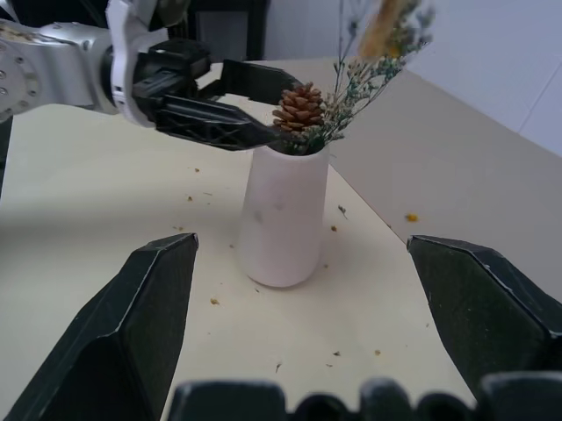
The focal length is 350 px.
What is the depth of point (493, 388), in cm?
4.8
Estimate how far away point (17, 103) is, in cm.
24.6
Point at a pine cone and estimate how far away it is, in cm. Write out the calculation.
Pixel: (299, 111)
Edge pixels: (277, 116), (321, 102)
Apparent size = √((321 − 277)² + (116 − 102)²) = 46 px
Actual size ≈ 3.3 cm
Distance from the camera = focal length × actual size / apparent size = 350 × 3.3 / 46 = 25.1 cm
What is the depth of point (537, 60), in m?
0.553
